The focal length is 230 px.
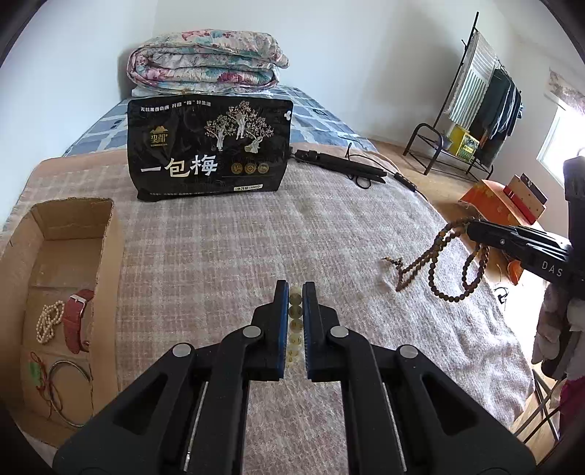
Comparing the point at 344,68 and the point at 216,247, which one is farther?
the point at 344,68

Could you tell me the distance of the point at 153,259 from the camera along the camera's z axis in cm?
22.3

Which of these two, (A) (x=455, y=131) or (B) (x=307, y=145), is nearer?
(B) (x=307, y=145)

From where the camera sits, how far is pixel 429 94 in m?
1.602

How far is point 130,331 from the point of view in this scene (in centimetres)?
16.0

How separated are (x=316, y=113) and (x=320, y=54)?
772 mm

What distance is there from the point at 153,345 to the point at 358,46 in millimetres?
1907

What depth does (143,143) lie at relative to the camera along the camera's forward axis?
0.763 feet

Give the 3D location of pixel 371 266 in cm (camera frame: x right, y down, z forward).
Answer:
(10.8, 5.0, 29.7)

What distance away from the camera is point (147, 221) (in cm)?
26.0

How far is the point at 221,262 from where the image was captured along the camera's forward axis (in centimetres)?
24.7

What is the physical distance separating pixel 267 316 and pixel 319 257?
20.4 cm

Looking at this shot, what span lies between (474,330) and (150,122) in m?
0.562

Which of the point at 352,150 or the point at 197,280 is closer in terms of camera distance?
the point at 197,280

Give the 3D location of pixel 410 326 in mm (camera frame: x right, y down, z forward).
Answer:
(148, 121, 239)

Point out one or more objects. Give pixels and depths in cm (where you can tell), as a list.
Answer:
- bangle (70, 387)
- pearl string (48, 322)
- cardboard box (106, 263): 15.4 cm
- brown wooden bead necklace (433, 250)
- red watch strap (76, 318)

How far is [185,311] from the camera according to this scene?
0.641 feet

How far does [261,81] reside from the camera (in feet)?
2.914
